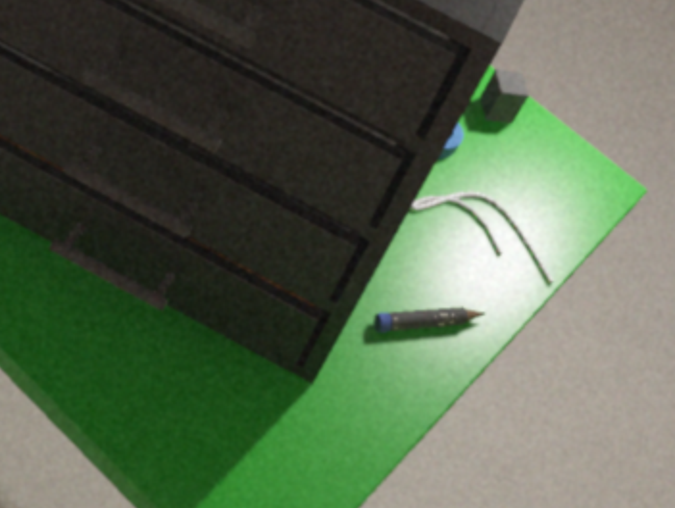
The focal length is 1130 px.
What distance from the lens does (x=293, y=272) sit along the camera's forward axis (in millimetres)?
944

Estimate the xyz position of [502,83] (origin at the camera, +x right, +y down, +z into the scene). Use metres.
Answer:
(0.194, -0.199, 1.314)

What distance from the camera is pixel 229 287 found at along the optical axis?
0.992 meters

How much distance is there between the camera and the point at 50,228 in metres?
1.034

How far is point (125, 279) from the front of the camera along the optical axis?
3.250 ft

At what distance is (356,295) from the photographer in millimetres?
951

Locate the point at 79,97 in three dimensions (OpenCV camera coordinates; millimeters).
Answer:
(-205, -125, 899)

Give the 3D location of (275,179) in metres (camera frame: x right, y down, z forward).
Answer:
(-0.047, -0.057, 0.874)

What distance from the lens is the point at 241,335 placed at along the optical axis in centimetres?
103.5

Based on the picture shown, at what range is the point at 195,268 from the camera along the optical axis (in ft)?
3.255

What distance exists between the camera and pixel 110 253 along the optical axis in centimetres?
102.5

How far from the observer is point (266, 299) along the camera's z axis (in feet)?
3.226
